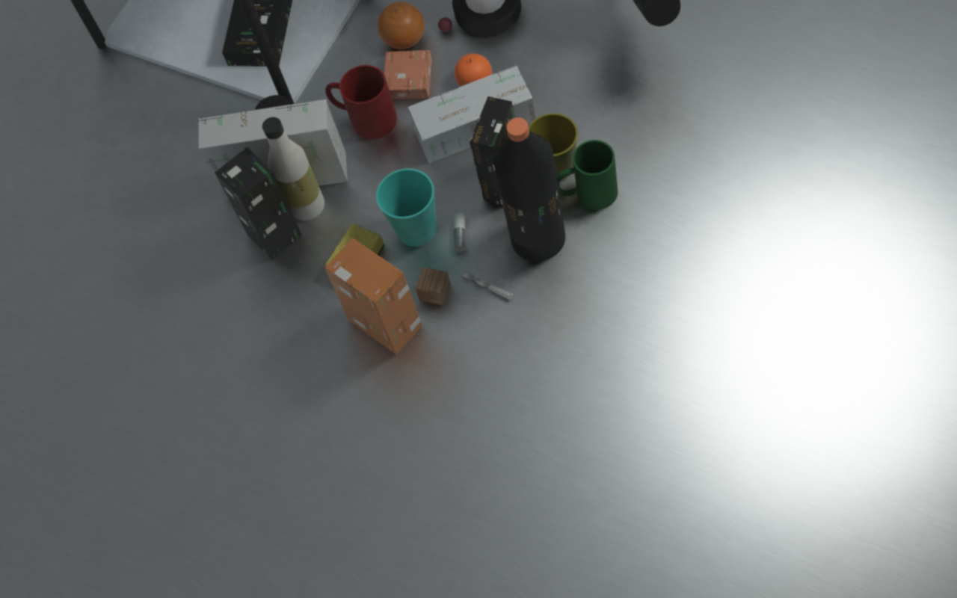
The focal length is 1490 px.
What's the camera depth reading for the block near x=433, y=285? No need to be exact.
=> The photo places the block near x=433, y=285 at a depth of 2.3 metres.
If you stretched a string from the drill bit near x=488, y=285 straight to the ball near x=445, y=24, how long would it be? No need to be exact.
=> distance from the drill bit near x=488, y=285 to the ball near x=445, y=24 is roughly 0.5 metres
What distance separates the box near x=408, y=73 from the block near x=433, y=285? No need to be exact.
=> The segment joining the box near x=408, y=73 and the block near x=433, y=285 has a length of 0.4 metres.
